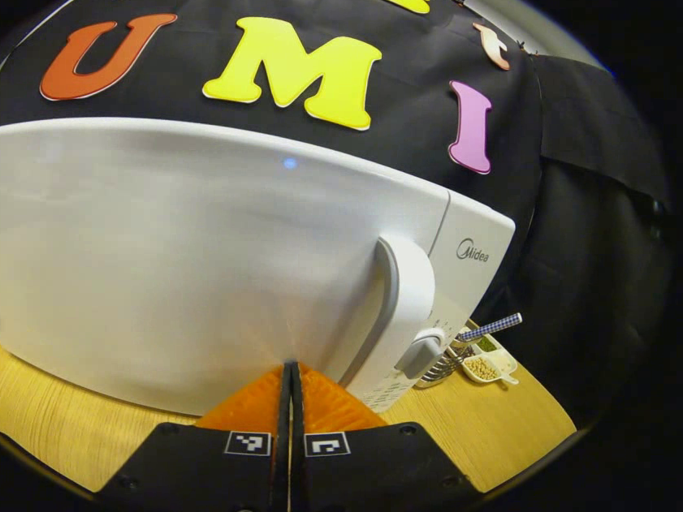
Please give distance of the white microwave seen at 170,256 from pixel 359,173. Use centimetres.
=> Roughly 8.4 cm.
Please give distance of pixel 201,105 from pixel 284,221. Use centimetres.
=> Roughly 46.0 cm.
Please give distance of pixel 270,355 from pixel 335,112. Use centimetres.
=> Roughly 51.4 cm.
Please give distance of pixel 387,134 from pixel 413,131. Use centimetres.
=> Roughly 7.4 cm.
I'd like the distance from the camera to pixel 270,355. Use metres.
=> Roughly 0.126 m.
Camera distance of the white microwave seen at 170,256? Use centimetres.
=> Roughly 8.9 cm.
